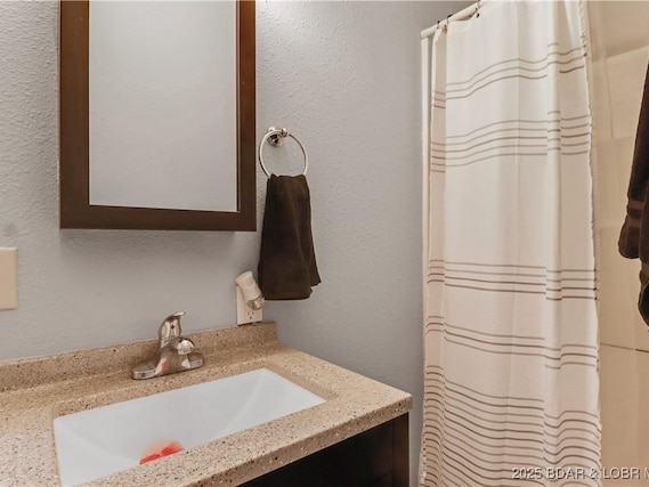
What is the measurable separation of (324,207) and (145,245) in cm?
52

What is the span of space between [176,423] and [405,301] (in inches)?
34.3

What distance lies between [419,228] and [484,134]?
0.41m

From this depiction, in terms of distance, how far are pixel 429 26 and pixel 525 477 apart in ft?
5.03

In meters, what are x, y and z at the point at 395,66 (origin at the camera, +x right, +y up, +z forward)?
(0.25, 0.63, 1.32)

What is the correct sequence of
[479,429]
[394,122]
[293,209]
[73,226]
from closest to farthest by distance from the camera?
[73,226]
[293,209]
[479,429]
[394,122]

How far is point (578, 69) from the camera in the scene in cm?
102

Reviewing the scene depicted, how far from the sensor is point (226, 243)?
3.01ft

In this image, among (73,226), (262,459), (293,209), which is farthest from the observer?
(293,209)

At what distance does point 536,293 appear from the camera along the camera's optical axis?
104cm

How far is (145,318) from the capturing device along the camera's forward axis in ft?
2.65

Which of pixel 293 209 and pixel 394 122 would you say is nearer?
pixel 293 209

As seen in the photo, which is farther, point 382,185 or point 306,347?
point 382,185

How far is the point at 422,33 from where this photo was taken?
1.37 meters

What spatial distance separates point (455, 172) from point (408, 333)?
1.94ft

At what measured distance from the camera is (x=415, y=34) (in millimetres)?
1382

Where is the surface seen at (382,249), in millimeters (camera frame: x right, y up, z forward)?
(198, -19, 1275)

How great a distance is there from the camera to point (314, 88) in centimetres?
109

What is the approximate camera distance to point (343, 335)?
116 cm

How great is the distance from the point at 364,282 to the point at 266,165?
1.64 feet

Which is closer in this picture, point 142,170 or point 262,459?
point 262,459

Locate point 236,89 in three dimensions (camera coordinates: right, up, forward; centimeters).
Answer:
(-21, 37, 88)

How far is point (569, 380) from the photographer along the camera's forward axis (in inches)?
39.0
